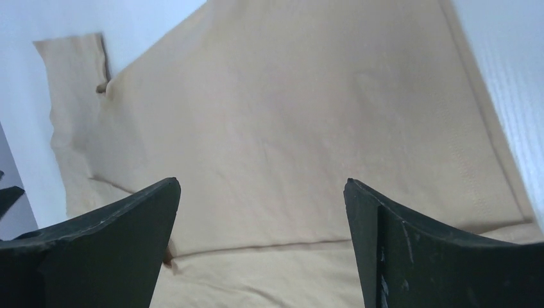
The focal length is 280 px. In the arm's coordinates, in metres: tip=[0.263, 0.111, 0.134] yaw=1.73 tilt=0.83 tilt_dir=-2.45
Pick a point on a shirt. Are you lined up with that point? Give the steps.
Shirt: at (295, 115)
Spot straight below the gripper: (328, 150)
Error right in the picture ~ -0.033 m
Error up in the picture ~ 0.031 m
Picture right, in the arm's axes = (cos(yaw), sin(yaw)) = (cos(1.73), sin(1.73)) = (-0.159, 0.987)
Picture up, in the arm's axes = (-sin(yaw), cos(yaw)) = (-0.987, -0.159)
Move = error right * picture right + error up * picture up = -0.033 * (-0.159, 0.987) + 0.031 * (-0.987, -0.159) = (-0.025, -0.038) m
New position = tip + move = (0.263, 0.111) + (-0.025, -0.038) = (0.238, 0.073) m
Length of the move = sqrt((-0.025)**2 + (-0.038)**2) = 0.045 m
Lined up (within 0.02 m)? 0.045 >= 0.02, so no
